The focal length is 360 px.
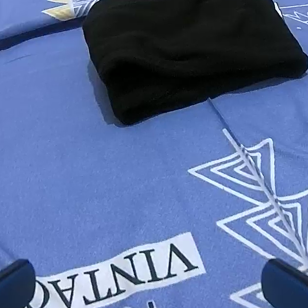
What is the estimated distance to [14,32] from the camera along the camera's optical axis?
538mm

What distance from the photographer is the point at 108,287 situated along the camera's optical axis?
0.24m

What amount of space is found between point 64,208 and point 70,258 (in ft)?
0.16

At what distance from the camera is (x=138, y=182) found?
0.31m

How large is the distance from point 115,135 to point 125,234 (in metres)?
0.12

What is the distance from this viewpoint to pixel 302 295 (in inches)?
4.45

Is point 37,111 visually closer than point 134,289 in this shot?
No

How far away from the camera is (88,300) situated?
23.4cm

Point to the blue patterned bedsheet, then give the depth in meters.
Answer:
(71, 174), 0.323 meters

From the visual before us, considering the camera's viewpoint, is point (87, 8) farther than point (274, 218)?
Yes

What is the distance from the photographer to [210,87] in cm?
36.4

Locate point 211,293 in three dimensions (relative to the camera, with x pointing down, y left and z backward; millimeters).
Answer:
(92, -38, -225)

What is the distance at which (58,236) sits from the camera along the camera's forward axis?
277 mm

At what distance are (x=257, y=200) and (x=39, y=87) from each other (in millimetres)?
307

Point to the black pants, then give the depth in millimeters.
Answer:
[192,44], 358 millimeters

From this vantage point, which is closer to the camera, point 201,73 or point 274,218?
point 274,218

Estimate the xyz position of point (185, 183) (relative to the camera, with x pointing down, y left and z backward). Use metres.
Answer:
(0.024, -0.026, -0.298)

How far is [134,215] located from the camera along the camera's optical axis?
281mm

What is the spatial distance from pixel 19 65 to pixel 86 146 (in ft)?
0.75
